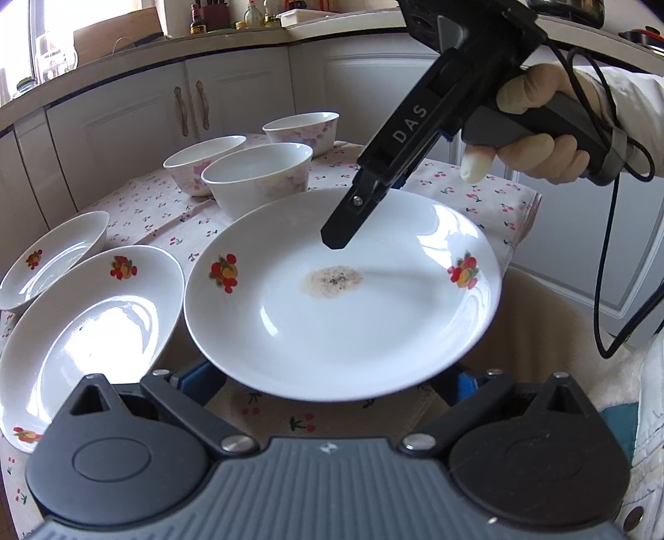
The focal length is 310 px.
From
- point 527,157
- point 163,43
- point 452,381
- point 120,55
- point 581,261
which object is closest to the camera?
point 452,381

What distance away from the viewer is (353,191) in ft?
0.507

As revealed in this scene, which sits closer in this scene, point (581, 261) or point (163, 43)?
point (163, 43)

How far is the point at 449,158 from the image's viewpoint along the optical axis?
71.4cm

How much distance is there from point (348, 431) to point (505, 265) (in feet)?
0.525

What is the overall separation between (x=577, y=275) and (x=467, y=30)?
77.4 centimetres

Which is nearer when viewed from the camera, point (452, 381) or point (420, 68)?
point (452, 381)

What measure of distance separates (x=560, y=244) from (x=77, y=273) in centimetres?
90.1

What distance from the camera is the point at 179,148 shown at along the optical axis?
701 mm

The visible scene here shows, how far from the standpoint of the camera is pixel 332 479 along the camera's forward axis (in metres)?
0.049

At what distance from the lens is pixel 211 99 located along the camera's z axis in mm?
698

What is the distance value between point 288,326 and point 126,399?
0.100 metres

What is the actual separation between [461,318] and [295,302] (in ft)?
0.314

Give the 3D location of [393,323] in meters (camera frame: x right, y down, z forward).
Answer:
(0.034, 0.023, 0.159)

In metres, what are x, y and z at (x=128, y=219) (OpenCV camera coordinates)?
(-0.265, -0.078, 0.340)

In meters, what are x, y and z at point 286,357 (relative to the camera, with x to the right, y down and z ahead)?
(-0.021, 0.038, 0.148)

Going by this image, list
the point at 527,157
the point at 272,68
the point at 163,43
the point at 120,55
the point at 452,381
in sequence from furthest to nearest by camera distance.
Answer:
the point at 272,68, the point at 163,43, the point at 120,55, the point at 527,157, the point at 452,381

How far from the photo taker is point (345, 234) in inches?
6.63

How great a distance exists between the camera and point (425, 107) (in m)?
0.115

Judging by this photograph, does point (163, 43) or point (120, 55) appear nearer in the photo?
point (120, 55)

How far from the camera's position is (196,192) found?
13.27 inches

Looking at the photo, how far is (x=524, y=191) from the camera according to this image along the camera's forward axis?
11.35 inches

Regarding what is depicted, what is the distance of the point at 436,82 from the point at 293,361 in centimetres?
14.7
